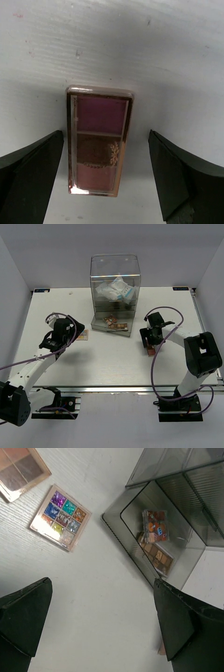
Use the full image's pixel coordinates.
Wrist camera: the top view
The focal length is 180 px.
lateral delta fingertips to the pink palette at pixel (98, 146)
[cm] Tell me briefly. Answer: Something like 0.6 centimetres left.
